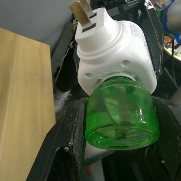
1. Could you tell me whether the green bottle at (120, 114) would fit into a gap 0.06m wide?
yes
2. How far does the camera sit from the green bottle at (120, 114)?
about 0.073m
